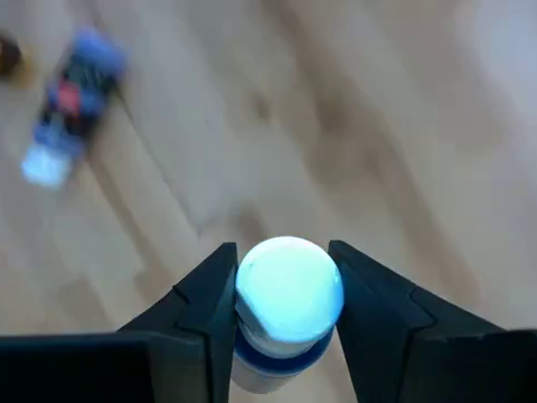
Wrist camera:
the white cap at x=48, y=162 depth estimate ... 0.234 m
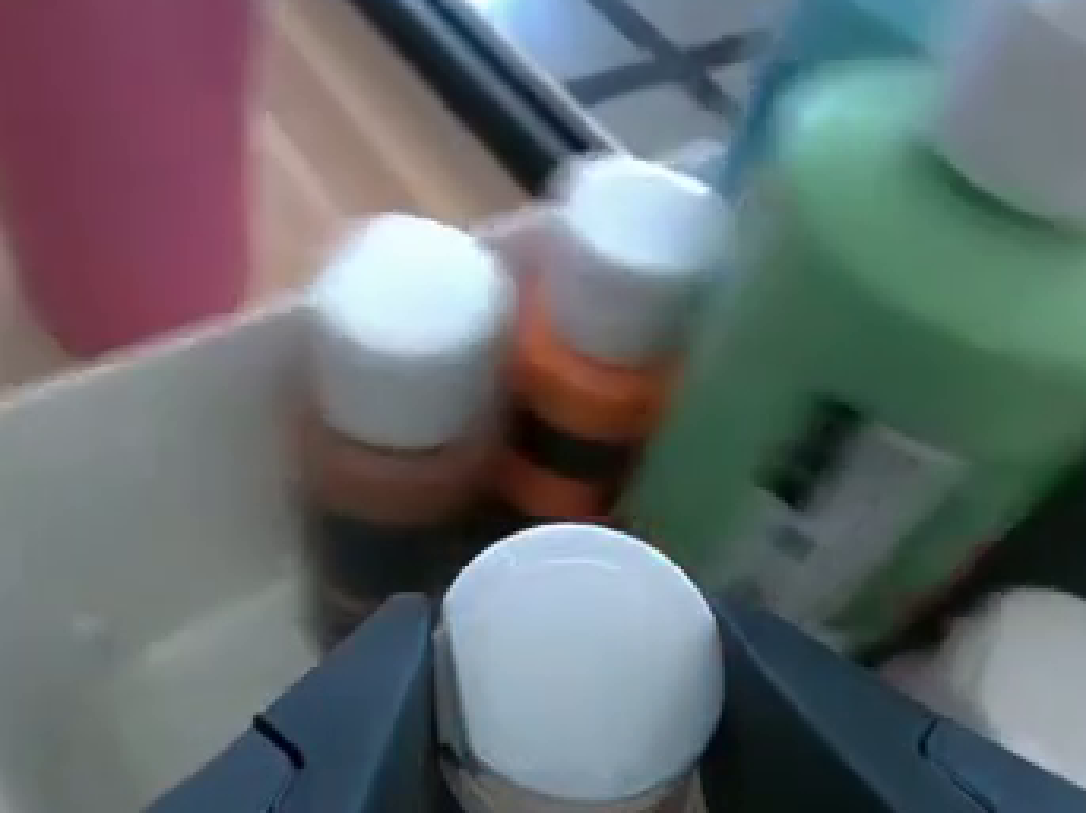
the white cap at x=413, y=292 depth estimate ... 0.143 m
